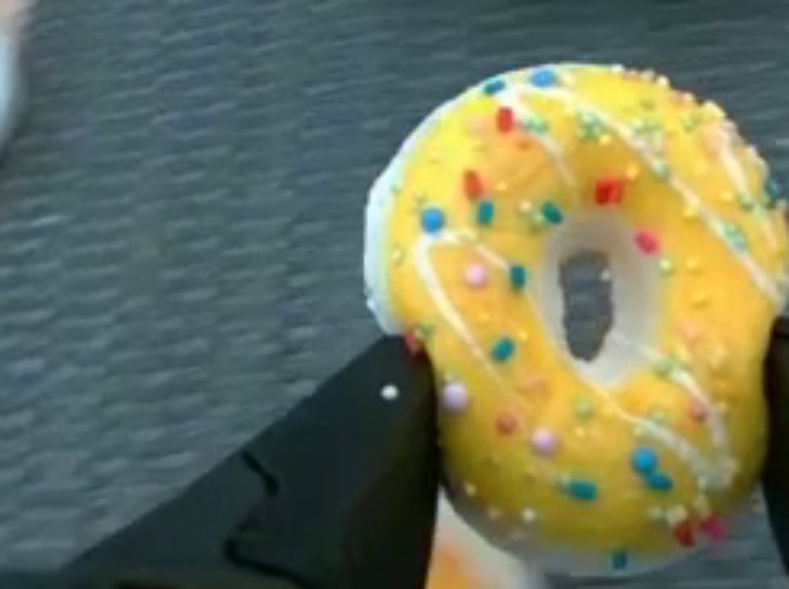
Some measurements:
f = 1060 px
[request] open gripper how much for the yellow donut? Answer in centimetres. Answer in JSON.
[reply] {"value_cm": 4}
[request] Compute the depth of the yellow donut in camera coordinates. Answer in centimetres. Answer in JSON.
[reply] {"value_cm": 10}
